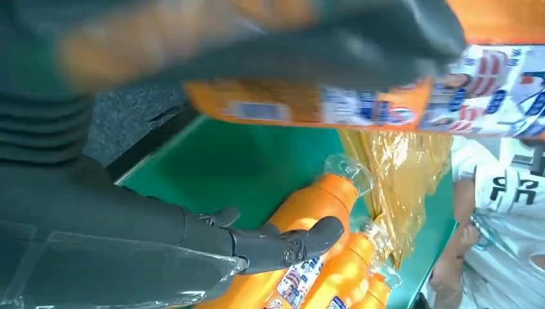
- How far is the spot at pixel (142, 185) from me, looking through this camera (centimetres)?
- I'd estimate 20 cm.
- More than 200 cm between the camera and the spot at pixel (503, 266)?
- No.
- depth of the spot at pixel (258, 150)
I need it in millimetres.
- It's roughly 264 mm from the lens.
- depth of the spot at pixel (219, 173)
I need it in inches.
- About 9 in from the camera.
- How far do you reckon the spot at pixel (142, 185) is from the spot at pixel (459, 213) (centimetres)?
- It's about 96 cm.
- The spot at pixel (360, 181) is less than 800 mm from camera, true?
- Yes.
